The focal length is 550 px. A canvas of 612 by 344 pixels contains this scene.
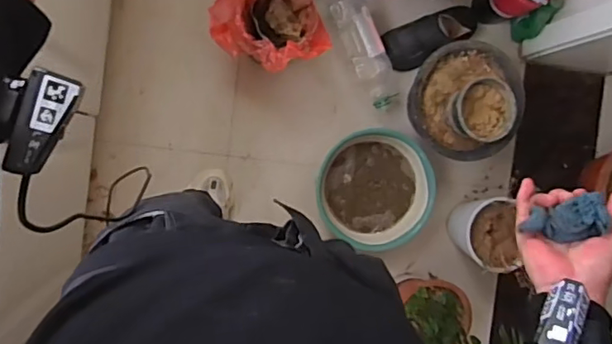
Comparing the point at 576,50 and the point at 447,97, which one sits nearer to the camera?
the point at 447,97

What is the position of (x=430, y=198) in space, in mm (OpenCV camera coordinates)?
(328, 69, 1438)

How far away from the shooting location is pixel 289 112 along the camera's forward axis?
149.0 centimetres

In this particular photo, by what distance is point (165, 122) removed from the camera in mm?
1435

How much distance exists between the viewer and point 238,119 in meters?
1.477

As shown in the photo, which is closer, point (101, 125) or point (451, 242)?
point (101, 125)

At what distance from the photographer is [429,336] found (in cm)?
131.3

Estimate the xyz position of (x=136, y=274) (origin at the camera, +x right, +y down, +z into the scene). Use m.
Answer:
(-0.128, 0.078, 0.412)

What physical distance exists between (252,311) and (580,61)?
61.34 inches

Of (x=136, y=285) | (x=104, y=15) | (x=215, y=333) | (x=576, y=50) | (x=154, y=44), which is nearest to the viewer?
(x=215, y=333)

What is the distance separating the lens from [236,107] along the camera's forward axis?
1474 millimetres

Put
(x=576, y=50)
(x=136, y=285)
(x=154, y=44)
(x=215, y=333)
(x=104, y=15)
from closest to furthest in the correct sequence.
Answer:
(x=215, y=333) < (x=136, y=285) < (x=104, y=15) < (x=154, y=44) < (x=576, y=50)

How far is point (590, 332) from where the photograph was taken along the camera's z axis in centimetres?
50.4

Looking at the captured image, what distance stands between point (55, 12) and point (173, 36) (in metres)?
0.338

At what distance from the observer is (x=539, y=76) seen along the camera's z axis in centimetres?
162.0

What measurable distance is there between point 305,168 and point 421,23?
0.494 meters

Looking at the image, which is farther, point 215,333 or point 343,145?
point 343,145

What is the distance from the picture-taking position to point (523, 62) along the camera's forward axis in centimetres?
156.0

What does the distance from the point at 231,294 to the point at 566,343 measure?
12.37 inches

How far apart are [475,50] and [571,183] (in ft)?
1.835

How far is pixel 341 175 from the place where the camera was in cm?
144.3

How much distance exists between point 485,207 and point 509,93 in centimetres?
28.5

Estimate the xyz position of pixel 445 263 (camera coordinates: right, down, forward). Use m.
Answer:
(0.406, 0.266, 1.589)
